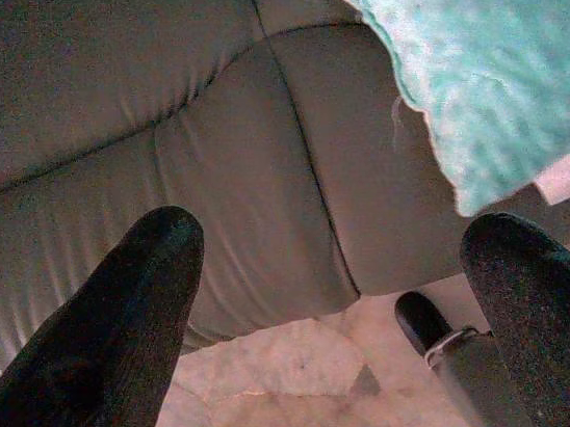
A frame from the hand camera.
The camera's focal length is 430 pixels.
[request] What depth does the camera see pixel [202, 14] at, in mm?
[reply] 395
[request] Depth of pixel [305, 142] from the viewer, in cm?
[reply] 34.8
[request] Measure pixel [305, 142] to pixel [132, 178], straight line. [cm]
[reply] 16.2
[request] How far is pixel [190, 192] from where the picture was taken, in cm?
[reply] 36.5
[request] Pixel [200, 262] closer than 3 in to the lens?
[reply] No
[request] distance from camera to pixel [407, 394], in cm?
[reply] 75.1
